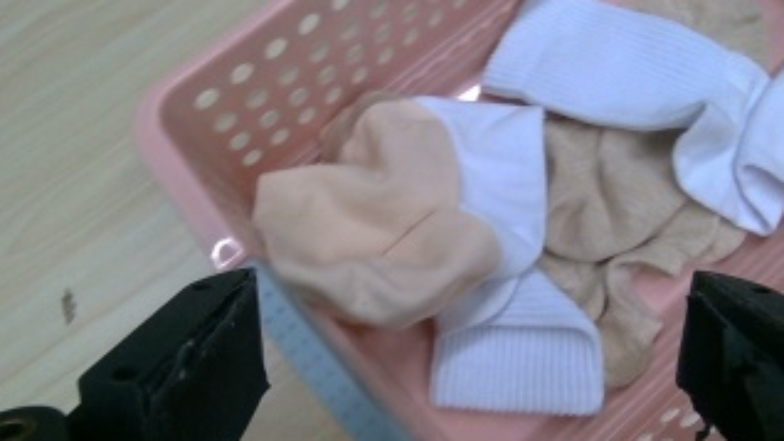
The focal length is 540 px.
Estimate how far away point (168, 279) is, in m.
0.245
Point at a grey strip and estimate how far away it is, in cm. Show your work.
Pixel: (336, 375)
Edges: (308, 388), (342, 360)
Size in pixels = sqrt((342 - 308)**2 + (388 - 360)**2) = 44 px
Actual size ~ 1.3 cm
Distance = focal length * actual size / size in pixels = 540 * 1.3 / 44 = 16.0 cm
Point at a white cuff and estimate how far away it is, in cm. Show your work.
Pixel: (518, 365)
Edges: (439, 336), (597, 345)
Size in pixels = sqrt((597 - 439)**2 + (345 - 336)**2) = 158 px
Actual size ~ 6.5 cm
Distance = focal length * actual size / size in pixels = 540 * 6.5 / 158 = 22.2 cm
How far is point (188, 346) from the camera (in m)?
0.074
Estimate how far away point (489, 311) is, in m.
0.218
